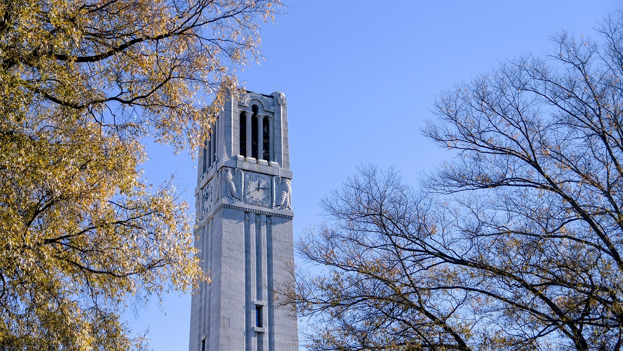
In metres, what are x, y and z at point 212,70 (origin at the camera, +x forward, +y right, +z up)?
(17.56, -2.55, 2.69)

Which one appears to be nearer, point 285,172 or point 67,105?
point 67,105

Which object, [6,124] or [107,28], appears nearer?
[6,124]

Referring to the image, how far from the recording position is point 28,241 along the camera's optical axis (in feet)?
42.1

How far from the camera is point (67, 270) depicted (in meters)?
14.3

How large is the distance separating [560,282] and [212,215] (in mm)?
29279

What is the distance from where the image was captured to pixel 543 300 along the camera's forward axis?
15570mm

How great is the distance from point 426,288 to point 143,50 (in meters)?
9.11

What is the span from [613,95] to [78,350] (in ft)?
45.6

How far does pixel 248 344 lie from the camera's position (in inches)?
1473

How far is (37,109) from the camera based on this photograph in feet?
50.0

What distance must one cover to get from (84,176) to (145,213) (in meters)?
1.59

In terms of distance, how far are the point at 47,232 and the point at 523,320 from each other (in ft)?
34.7

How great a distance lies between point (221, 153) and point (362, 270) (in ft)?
84.6

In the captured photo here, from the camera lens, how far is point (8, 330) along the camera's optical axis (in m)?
13.9

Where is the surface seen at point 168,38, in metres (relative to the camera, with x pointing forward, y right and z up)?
(16.97, -3.55, 3.41)

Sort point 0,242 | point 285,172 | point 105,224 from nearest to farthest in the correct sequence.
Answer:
point 0,242 → point 105,224 → point 285,172

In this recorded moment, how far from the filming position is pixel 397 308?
1717cm

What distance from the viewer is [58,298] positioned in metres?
14.9

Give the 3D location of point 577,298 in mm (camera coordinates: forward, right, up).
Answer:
(15070, 5885, -2725)

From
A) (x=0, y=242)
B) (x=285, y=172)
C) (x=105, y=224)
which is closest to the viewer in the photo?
(x=0, y=242)

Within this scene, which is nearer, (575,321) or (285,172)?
(575,321)

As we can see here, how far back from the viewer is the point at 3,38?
13523mm
